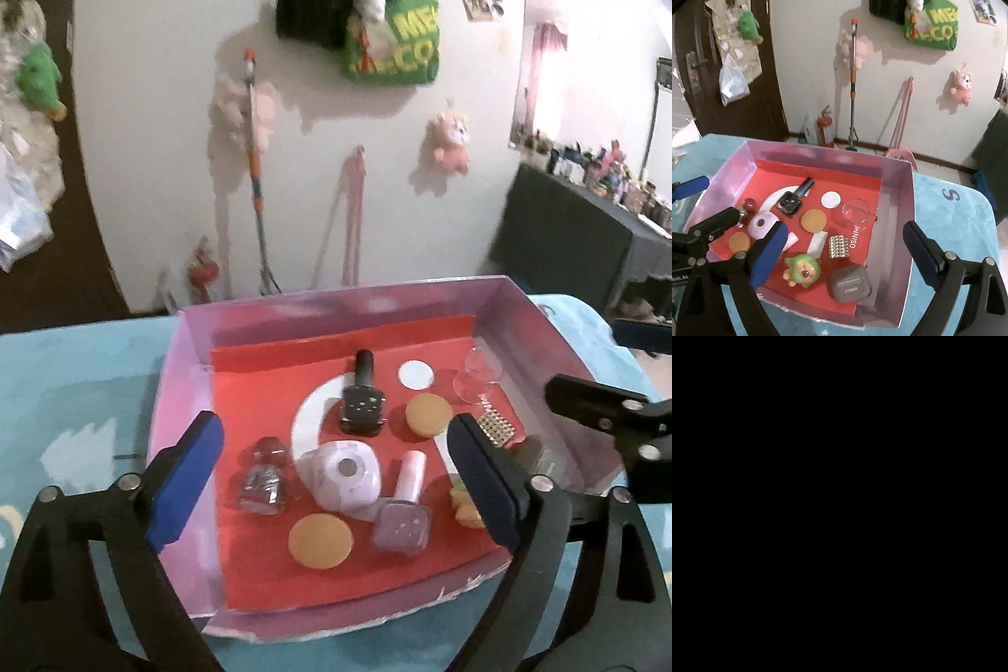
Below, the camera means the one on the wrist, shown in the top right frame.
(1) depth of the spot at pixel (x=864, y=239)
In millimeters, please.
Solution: ~206 millimeters
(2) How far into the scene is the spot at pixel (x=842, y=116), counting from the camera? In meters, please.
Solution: ~1.271 meters
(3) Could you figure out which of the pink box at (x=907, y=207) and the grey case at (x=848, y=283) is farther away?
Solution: the pink box
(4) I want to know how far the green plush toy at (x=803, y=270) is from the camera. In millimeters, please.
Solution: ~152 millimeters
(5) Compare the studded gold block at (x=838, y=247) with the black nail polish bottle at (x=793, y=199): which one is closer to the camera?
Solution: the studded gold block
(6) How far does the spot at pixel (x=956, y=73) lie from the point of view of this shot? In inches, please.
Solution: ~26.8 inches
